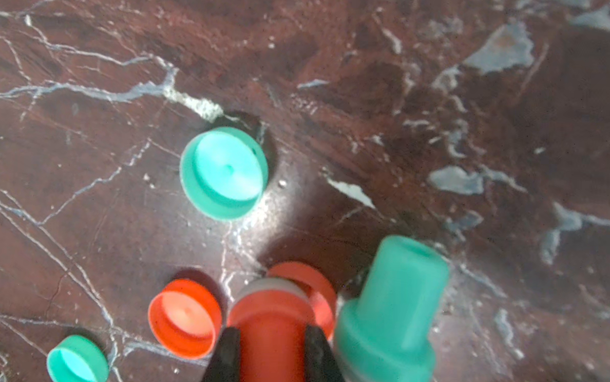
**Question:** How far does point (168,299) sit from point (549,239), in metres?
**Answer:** about 0.122 m

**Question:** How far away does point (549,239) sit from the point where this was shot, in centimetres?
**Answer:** about 9.9 cm

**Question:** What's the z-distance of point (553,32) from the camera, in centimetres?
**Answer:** about 8.1 cm

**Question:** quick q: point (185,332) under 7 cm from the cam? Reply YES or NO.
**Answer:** NO

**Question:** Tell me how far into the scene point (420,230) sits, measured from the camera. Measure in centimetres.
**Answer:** about 10.4 cm

